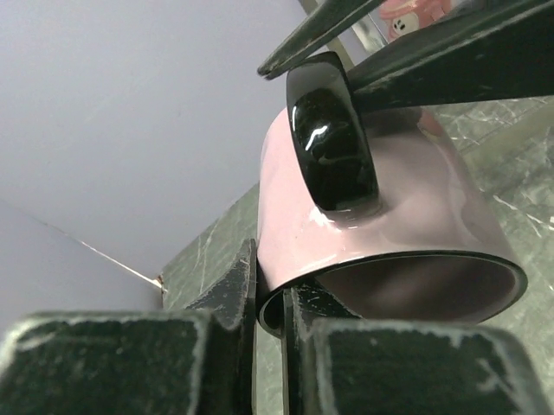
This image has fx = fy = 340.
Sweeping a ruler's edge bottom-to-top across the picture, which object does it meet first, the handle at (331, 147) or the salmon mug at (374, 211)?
the salmon mug

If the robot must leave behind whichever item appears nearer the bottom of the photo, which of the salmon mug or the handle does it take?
the handle

